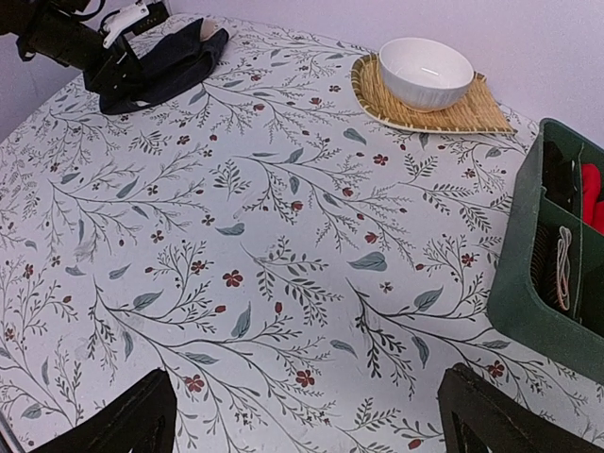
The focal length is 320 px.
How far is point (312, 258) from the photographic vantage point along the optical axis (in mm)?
283

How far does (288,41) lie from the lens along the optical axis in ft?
1.63

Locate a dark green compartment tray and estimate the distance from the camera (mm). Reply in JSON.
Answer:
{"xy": [528, 292], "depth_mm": 174}

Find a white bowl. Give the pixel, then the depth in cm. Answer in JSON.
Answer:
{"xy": [425, 71], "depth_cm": 37.1}

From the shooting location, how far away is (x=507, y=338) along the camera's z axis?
0.770 ft

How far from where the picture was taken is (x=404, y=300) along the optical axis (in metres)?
0.26

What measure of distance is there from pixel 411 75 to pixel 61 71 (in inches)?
26.70

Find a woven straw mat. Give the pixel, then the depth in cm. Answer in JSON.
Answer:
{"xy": [477, 116], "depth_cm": 35.7}

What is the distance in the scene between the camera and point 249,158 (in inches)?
13.68

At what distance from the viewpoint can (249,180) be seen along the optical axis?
1.084 ft

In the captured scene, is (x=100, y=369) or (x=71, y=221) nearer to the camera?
(x=100, y=369)

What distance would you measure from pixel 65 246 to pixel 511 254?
44.3 cm

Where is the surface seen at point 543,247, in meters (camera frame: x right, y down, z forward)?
(0.209, 0.020, 0.226)

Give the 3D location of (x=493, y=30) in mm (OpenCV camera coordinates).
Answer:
(262, -267, 335)

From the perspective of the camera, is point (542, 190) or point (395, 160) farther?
point (395, 160)

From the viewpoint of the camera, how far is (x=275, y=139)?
36.2cm

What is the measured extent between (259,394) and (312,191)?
0.646 ft

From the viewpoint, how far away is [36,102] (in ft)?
1.56

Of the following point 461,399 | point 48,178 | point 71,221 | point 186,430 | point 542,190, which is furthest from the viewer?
point 48,178

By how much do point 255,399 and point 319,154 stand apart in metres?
0.25
